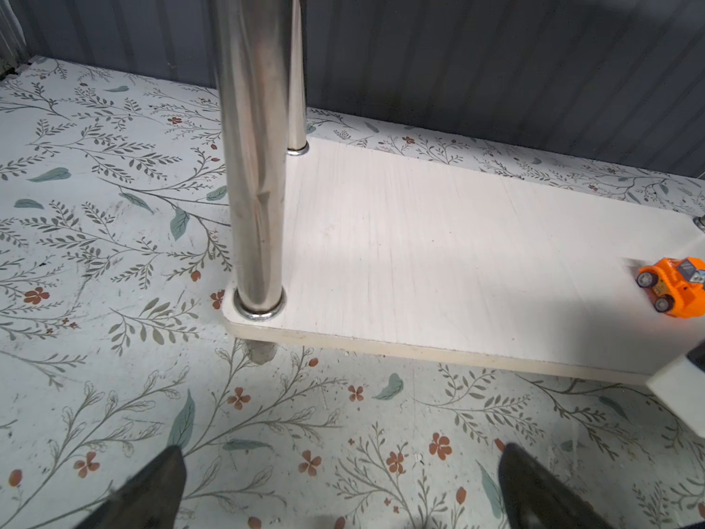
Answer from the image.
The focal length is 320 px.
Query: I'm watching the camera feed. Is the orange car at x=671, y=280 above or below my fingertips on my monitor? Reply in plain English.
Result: In the image, the orange car at x=671, y=280 is above the fingertips.
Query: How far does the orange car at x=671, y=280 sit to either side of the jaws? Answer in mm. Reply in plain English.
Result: The horizontal offset in the image from the tool tip to the orange car at x=671, y=280 is 262 mm right.
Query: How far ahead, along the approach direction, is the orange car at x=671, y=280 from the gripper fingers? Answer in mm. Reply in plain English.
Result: Looking down the gripper's axis, the fingertips are behind the orange car at x=671, y=280 by 158 mm.
